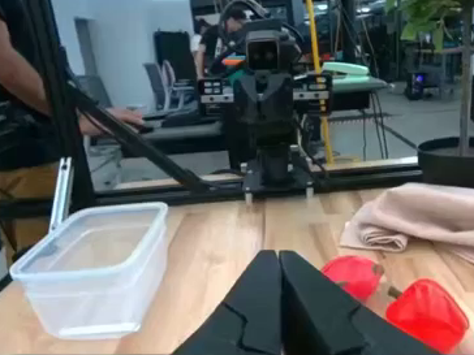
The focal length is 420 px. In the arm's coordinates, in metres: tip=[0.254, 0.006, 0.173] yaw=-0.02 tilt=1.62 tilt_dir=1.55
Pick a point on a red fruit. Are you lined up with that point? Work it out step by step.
Red fruit: at (352, 271)
Going straight down, the gripper lands: below the picture
Gap right in the picture ≈ 0.080 m
Gap up in the picture ≈ 0.269 m
Picture right, in the arm's axes = (cos(yaw), sin(yaw)) = (cos(-0.02), sin(-0.02)) = (1.000, -0.020)
Picture up, in the arm's axes = (-sin(yaw), cos(yaw)) = (0.020, 1.000)
Move = gap right · picture right + gap up · picture up = 0.080 · (1.000, -0.020) + 0.269 · (0.020, 1.000) = (0.085, 0.267) m
Goal = tip + move = (0.254, 0.006) + (0.085, 0.267) = (0.339, 0.273) m
Length of the move = √(0.085² + 0.267²) = 0.280 m
Lined up (within 0.02 m)? 0.280 ≥ 0.02, so no
